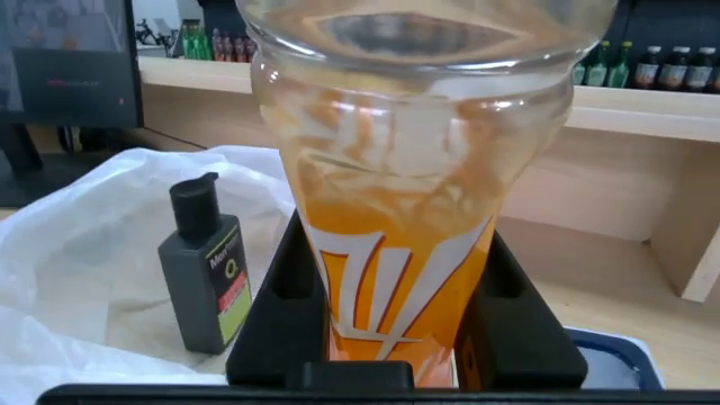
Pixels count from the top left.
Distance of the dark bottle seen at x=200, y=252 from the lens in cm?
25.3
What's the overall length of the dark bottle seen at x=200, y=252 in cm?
13.7
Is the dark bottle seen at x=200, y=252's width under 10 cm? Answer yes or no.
yes
